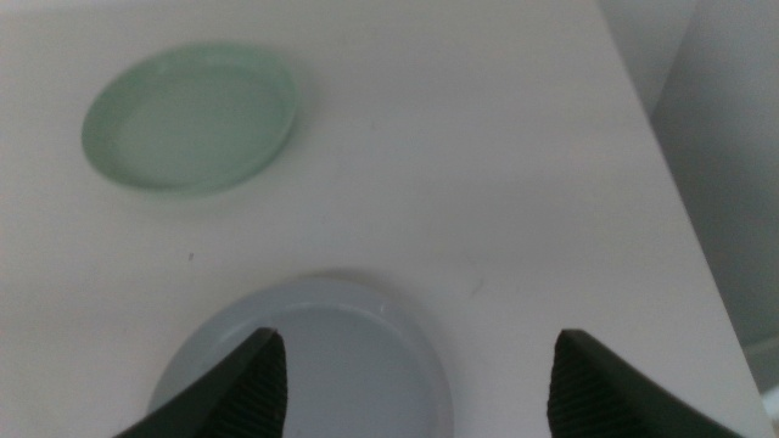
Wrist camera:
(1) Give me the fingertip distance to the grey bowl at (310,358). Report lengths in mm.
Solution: 265
